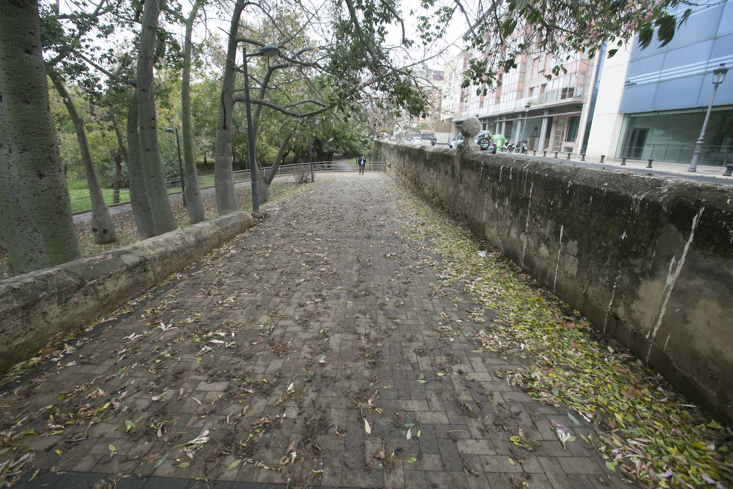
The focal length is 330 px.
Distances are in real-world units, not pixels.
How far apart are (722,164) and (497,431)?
23877mm

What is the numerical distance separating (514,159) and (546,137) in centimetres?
3507

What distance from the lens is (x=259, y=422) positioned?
8.39ft

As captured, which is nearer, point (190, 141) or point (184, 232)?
point (184, 232)

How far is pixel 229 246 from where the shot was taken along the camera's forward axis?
6.99 meters

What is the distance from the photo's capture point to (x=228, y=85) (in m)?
9.98

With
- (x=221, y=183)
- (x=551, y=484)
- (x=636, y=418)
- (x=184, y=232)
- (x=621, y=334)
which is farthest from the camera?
(x=221, y=183)

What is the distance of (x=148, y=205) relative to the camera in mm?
11297

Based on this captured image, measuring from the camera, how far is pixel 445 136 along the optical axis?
2522 inches

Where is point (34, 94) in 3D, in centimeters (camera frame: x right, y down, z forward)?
(-398, -180, 400)

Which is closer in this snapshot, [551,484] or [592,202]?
[551,484]

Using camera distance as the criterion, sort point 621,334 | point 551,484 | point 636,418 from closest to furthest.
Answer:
point 551,484, point 636,418, point 621,334

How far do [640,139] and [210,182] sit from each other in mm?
34915

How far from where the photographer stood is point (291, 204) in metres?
12.6

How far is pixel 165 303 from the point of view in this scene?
441 cm

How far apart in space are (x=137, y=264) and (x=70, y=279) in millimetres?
981

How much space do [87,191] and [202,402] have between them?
42374 mm

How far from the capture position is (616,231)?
347 centimetres

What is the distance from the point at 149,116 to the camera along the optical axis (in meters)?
7.75

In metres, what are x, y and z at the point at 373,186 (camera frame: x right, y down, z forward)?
(0.39, -3.19, 18.19)

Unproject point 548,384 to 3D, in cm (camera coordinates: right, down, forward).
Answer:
(162, 124, 296)

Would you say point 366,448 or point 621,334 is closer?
point 366,448

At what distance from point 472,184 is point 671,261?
4.98m
